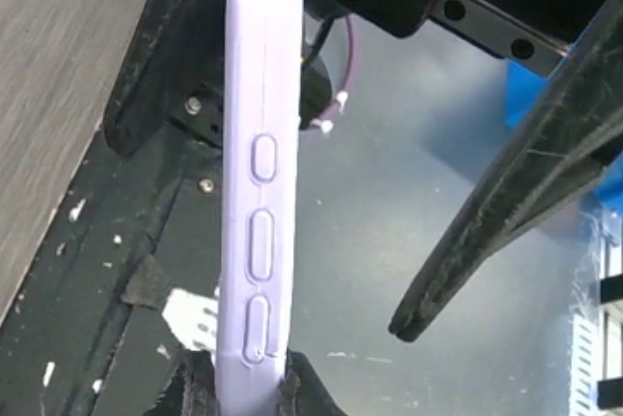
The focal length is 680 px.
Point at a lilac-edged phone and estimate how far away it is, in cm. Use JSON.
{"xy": [265, 18], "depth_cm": 10.4}
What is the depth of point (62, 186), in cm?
38.3
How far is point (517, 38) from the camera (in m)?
0.169
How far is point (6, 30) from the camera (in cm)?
38.9
